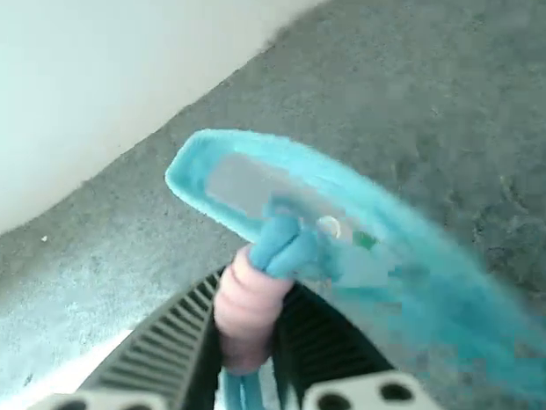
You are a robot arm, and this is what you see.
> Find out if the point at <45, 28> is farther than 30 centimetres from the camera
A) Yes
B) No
A
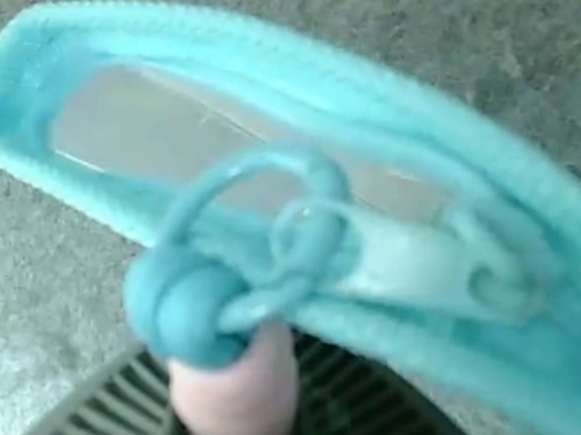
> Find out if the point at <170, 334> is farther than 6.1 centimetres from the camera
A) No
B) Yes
B
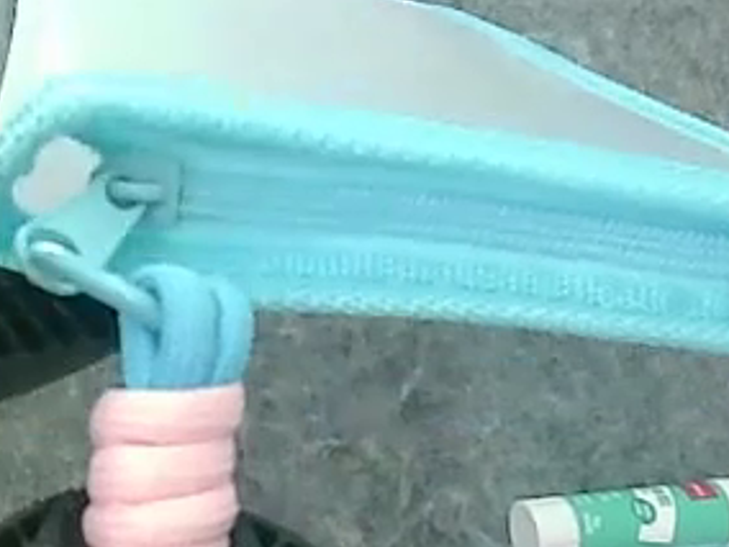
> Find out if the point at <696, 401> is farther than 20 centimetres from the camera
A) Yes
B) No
A
